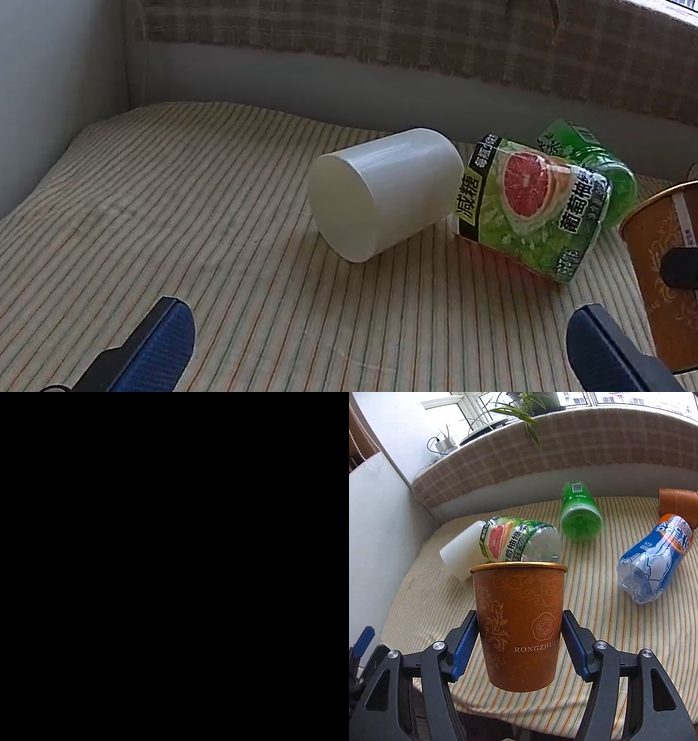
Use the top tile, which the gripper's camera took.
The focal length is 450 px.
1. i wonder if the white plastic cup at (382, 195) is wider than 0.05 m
Yes
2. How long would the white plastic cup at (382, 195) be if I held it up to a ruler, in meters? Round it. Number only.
0.11
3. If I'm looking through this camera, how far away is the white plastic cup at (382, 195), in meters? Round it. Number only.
0.27
